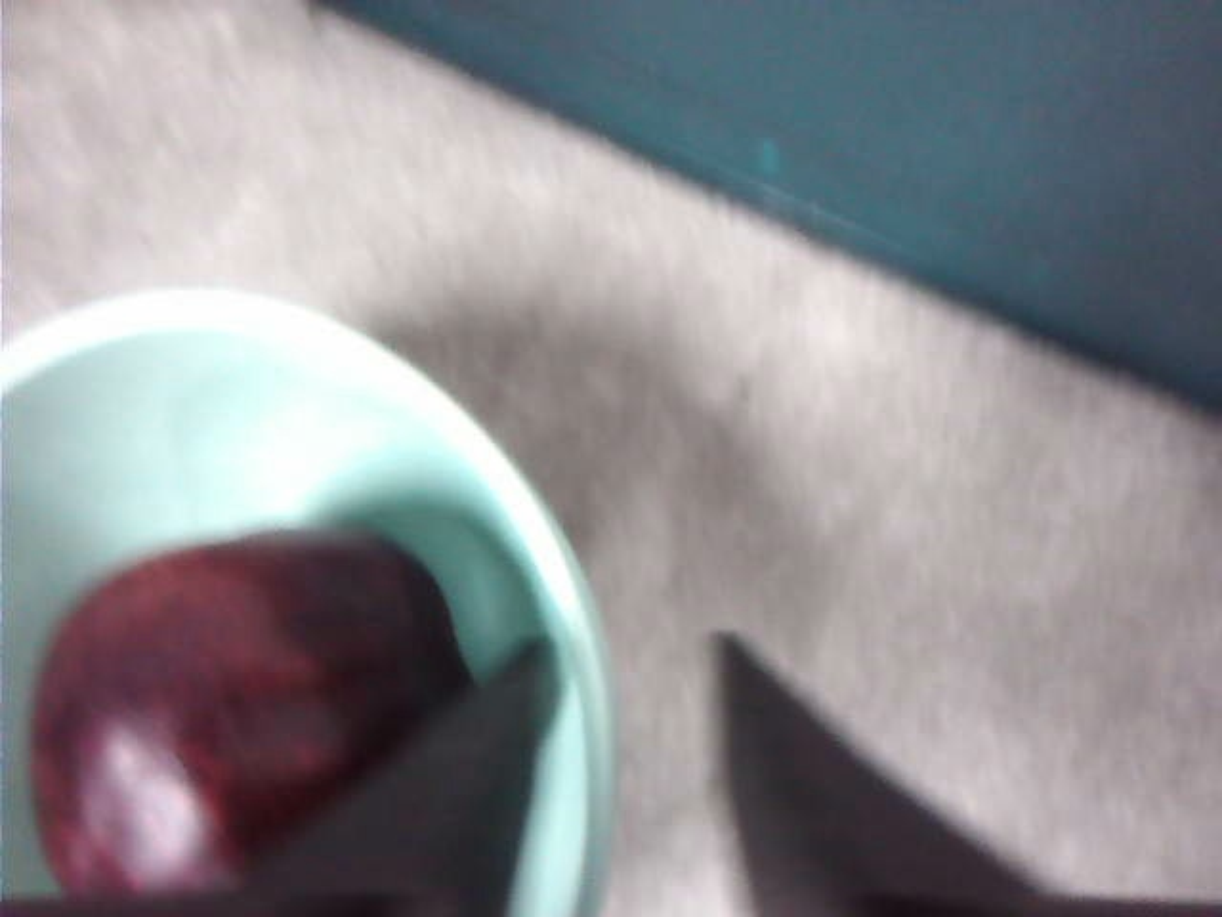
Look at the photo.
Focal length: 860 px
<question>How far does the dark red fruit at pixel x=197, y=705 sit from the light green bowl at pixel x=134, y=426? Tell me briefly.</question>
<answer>Roughly 0.053 m.</answer>
